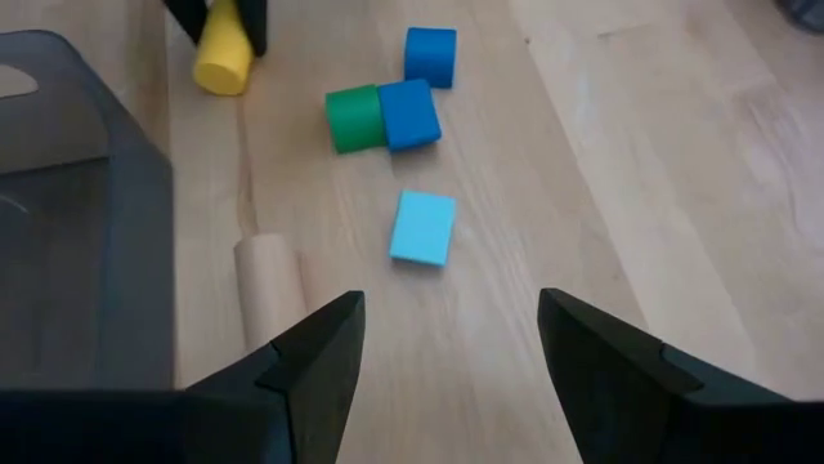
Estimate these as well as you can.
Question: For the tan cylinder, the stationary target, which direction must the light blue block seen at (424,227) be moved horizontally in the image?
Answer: Left

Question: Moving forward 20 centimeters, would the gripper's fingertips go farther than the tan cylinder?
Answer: Yep

